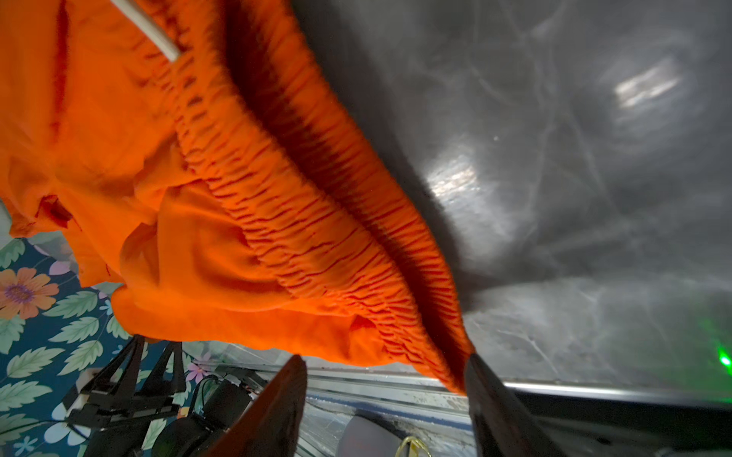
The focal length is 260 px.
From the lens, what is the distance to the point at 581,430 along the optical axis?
12.5 cm

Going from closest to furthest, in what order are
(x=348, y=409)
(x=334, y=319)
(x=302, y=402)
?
(x=302, y=402), (x=334, y=319), (x=348, y=409)

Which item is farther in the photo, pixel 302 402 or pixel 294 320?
pixel 294 320

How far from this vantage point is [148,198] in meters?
0.127

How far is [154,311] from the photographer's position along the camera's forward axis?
191mm

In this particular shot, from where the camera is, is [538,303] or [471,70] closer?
[471,70]

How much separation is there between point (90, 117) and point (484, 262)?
0.594 feet

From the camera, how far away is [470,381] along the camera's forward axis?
0.084 meters

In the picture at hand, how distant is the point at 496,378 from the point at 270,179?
8.8 cm

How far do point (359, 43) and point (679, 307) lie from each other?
0.123m

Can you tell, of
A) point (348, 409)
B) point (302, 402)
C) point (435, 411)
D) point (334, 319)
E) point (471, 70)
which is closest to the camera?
point (471, 70)

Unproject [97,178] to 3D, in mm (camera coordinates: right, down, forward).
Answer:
(-165, -23, 148)

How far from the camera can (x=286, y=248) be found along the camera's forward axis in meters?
0.090

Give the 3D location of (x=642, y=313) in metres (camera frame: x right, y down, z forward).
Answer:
(0.089, 0.030, 0.087)

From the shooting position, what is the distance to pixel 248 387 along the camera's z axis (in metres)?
0.463

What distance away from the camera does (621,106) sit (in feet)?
0.186

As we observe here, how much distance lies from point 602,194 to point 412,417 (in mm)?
241

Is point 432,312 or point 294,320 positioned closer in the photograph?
point 432,312

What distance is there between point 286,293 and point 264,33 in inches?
3.66

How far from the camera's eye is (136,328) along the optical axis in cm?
21.2

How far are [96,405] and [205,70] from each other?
0.494 m

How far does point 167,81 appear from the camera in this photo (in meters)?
0.077

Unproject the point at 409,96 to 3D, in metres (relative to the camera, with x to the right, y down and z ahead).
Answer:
(0.008, -0.033, 0.072)
